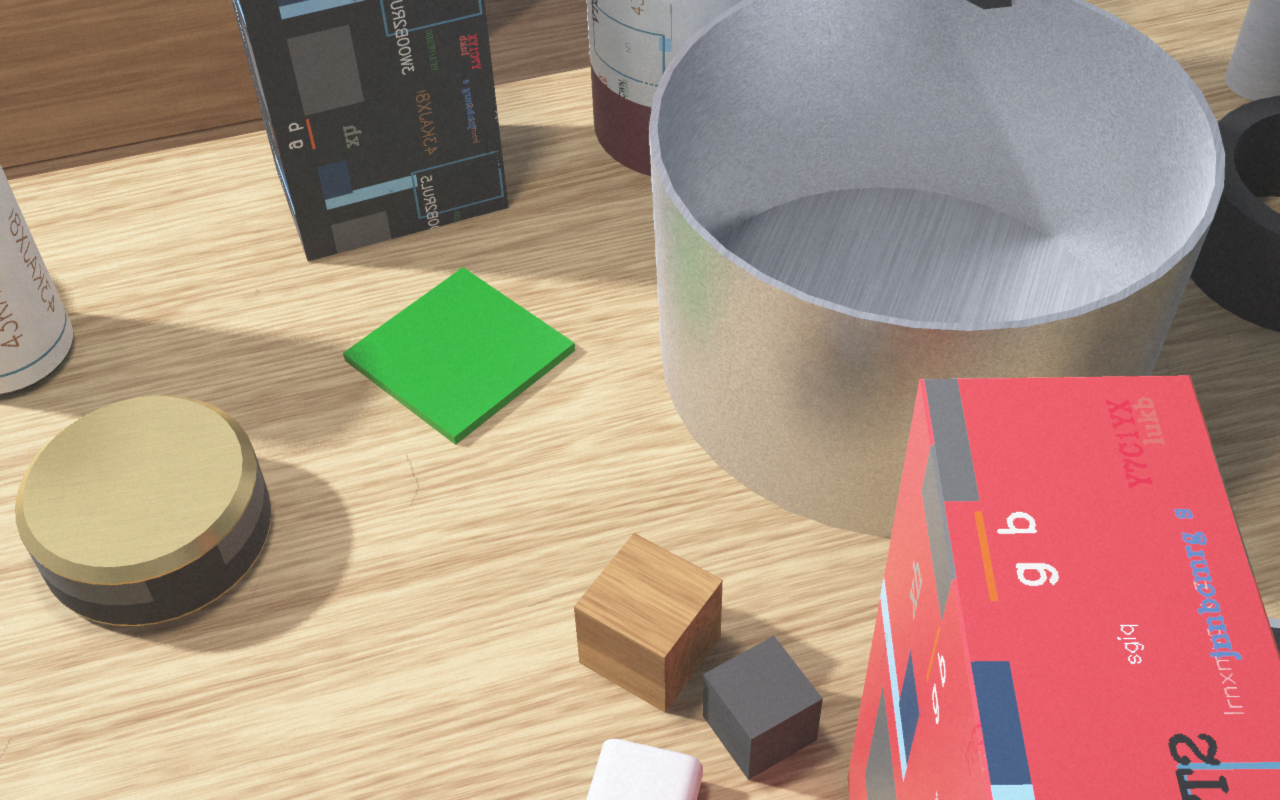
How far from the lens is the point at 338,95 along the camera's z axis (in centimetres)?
60.0

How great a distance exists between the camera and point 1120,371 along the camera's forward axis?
1.675 feet

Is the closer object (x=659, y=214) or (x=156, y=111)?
(x=659, y=214)

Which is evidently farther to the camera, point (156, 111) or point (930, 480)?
point (156, 111)

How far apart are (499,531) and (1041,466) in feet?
0.906

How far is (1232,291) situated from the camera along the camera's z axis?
2.029ft

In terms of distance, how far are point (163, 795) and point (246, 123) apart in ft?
5.353

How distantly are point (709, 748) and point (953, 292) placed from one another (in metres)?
0.234

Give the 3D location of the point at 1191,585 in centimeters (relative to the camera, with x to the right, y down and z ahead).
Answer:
(11.1, 3.8, 30.3)

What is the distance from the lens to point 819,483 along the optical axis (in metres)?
0.541

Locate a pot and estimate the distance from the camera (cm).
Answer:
(910,221), 66.0 cm

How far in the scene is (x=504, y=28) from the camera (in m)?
2.129

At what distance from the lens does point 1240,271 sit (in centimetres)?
61.0

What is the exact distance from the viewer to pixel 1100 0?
77.2cm

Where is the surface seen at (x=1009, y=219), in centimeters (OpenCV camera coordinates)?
(16.2, -7.9, 65.9)

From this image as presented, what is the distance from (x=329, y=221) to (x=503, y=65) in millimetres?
1481

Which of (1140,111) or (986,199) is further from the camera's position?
(986,199)

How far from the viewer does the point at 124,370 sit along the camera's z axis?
61.7 centimetres

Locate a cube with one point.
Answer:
(649, 621)
